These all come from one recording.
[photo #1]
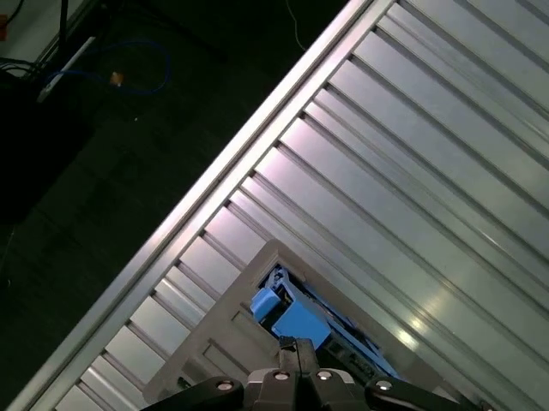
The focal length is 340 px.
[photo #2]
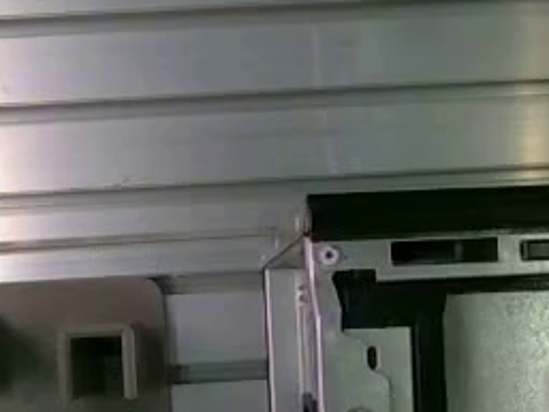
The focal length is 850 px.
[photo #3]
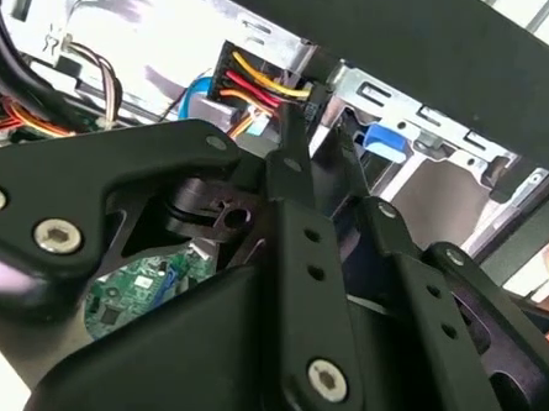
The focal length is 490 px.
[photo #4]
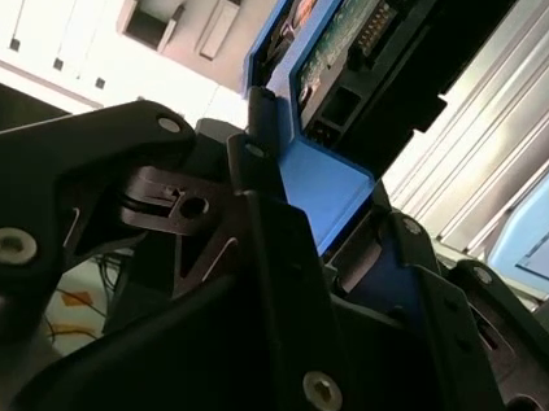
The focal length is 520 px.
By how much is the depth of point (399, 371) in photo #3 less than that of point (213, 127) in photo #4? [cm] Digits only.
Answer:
4.0
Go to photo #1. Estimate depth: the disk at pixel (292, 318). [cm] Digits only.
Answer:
18.5
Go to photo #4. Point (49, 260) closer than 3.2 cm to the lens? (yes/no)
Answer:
No
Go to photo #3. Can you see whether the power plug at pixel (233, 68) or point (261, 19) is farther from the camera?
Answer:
power plug at pixel (233, 68)
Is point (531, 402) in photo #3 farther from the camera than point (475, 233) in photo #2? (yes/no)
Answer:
No
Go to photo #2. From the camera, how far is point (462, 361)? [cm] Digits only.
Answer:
21.6
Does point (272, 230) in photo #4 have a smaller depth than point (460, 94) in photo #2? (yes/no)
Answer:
Yes
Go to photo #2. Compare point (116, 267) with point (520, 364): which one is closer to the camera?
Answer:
point (520, 364)
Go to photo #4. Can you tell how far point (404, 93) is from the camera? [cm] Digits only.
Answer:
12.3
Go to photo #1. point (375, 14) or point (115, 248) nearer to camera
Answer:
point (375, 14)
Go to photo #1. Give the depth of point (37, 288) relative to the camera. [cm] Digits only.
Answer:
115.2
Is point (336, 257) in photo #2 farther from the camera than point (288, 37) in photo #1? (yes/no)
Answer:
No
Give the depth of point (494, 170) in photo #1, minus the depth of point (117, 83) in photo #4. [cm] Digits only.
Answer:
-13.0
